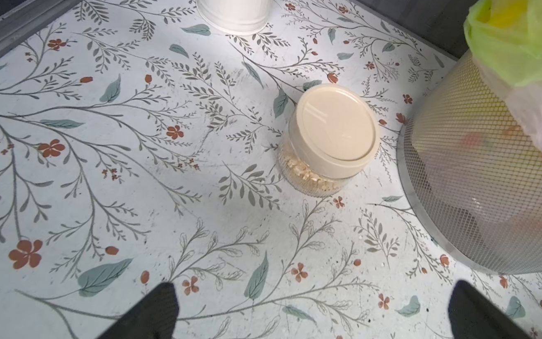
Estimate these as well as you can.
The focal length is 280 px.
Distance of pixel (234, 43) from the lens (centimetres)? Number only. 33.7
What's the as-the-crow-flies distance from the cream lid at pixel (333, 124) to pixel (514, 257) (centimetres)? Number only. 21.0
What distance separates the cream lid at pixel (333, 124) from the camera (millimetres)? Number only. 227
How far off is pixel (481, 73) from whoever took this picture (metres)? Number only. 0.187
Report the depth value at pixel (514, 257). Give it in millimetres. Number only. 239
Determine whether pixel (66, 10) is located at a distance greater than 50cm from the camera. No
